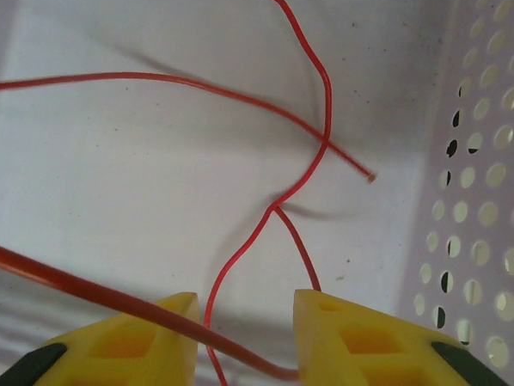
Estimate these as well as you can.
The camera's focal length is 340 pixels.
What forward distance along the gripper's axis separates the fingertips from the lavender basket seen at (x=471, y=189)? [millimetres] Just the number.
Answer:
56
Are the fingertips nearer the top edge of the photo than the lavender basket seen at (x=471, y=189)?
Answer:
no
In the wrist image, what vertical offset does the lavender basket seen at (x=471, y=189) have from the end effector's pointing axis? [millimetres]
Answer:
8 up
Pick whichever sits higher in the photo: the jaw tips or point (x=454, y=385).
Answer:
the jaw tips
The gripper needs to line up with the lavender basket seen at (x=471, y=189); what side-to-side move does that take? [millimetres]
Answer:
94 right
